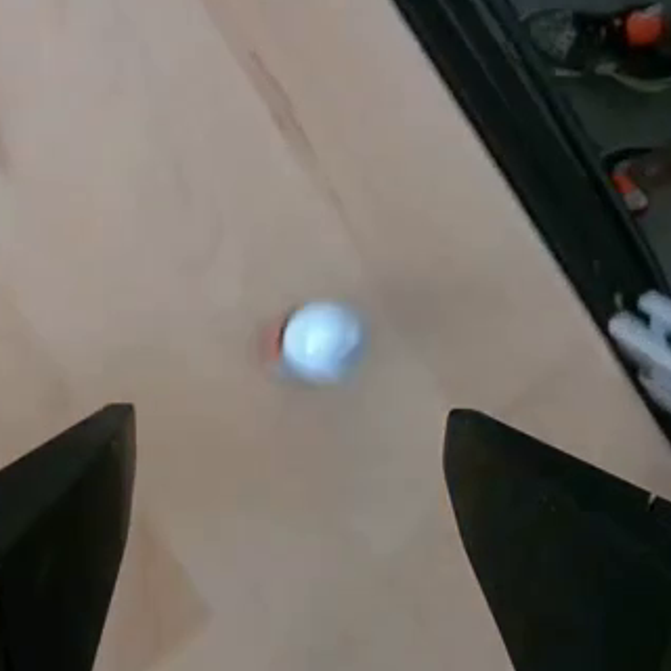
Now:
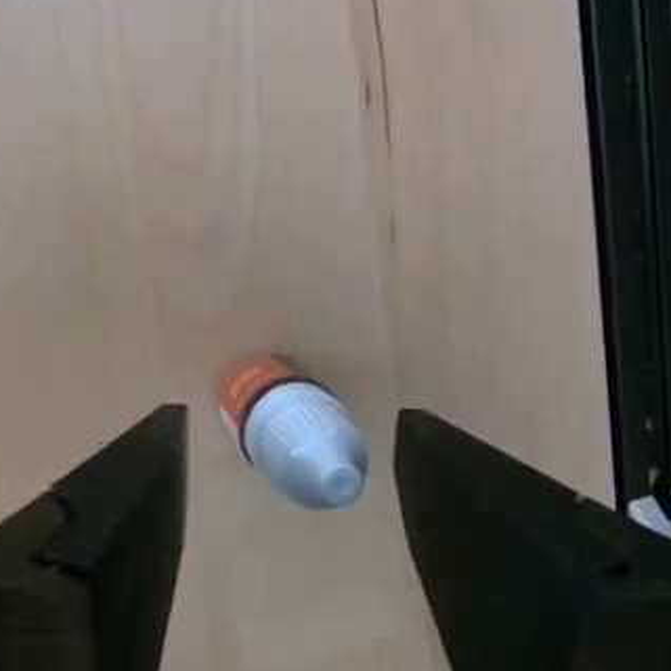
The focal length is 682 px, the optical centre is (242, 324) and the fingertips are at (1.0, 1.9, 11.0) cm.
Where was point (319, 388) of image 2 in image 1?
[320, 303]
